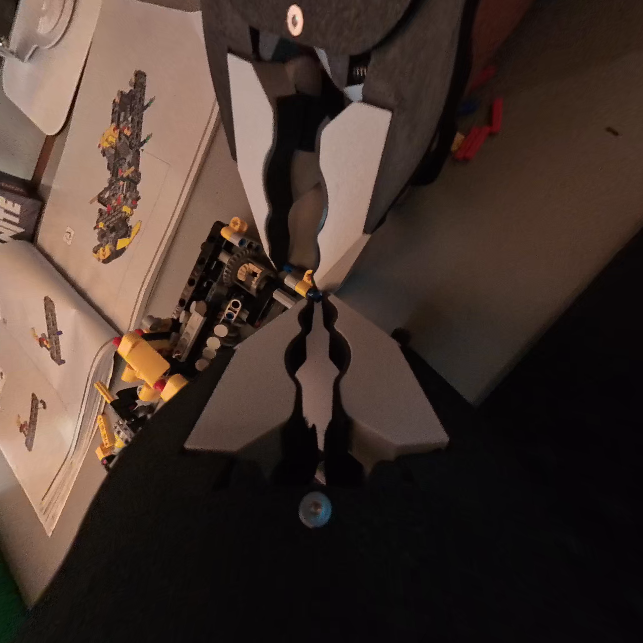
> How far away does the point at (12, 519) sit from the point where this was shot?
13.3 in or so.
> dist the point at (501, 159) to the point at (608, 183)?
Looks like 1.7 in.
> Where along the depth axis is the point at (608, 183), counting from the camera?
The camera is 4.6 in from the point at (608, 183).
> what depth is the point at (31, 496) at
About 12.5 in.
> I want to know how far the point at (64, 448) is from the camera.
Depth: 11.3 in.
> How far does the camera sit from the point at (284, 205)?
Roughly 5.5 in from the viewpoint.
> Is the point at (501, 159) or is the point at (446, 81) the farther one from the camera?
The point at (501, 159) is further away.
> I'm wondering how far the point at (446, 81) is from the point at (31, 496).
About 20.5 in apart.
